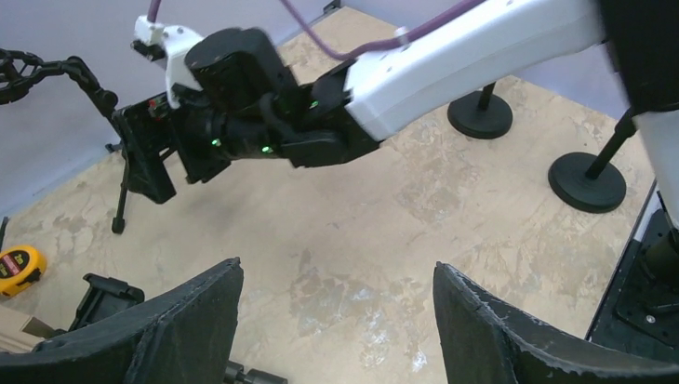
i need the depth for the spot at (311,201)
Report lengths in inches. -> 23.0 in.
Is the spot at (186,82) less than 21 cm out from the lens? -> No.
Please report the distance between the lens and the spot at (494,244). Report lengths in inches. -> 20.8 in.
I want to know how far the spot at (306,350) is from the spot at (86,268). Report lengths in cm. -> 31.1 cm.
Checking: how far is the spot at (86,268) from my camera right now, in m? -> 0.527 m.
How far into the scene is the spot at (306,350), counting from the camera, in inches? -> 17.8 in.
